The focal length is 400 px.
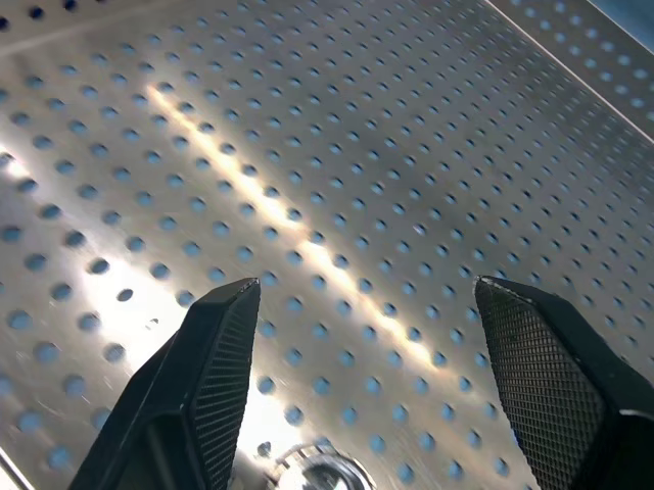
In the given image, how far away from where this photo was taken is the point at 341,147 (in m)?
0.256

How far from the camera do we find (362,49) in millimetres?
304

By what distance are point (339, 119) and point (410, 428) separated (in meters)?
0.188

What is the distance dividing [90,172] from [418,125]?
8.28 inches

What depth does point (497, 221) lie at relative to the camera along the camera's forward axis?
271 millimetres

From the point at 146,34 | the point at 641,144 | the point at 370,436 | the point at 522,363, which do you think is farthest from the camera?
the point at 641,144

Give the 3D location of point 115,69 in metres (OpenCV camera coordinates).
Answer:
(-0.117, -0.100, 0.230)

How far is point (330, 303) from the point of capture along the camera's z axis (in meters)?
0.210

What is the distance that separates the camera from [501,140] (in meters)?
0.307

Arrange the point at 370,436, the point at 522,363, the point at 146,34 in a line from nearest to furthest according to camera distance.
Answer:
the point at 522,363
the point at 370,436
the point at 146,34

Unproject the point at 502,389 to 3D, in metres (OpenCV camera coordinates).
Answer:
(0.041, 0.033, 0.091)

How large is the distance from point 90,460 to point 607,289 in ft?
1.038

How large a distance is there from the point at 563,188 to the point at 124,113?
309 millimetres

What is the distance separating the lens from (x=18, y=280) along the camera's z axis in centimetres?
17.2

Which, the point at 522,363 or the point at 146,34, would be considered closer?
the point at 522,363

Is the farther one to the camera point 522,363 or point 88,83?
point 88,83

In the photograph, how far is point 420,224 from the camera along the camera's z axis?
0.251 metres

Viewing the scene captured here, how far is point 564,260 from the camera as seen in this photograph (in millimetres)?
274

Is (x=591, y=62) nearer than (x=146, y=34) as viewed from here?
No

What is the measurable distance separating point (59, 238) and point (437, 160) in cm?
22.9

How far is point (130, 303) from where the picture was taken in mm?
180

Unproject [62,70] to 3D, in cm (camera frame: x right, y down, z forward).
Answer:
(-14.2, -9.5, 22.1)

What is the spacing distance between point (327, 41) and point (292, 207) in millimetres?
145
